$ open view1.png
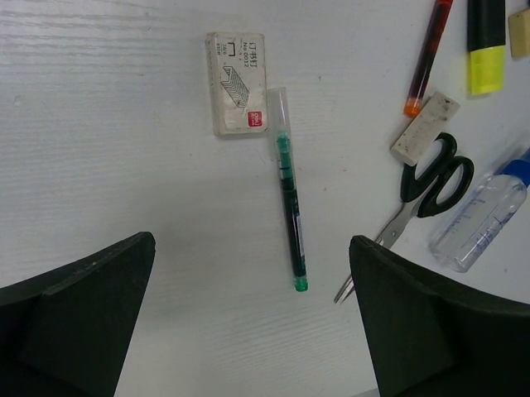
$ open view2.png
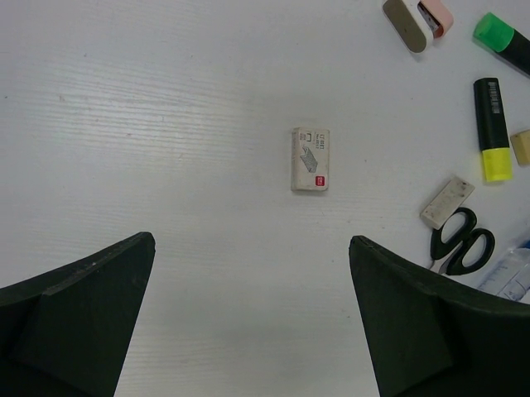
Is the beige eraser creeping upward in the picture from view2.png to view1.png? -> Yes
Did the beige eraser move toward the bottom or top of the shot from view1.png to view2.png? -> Bottom
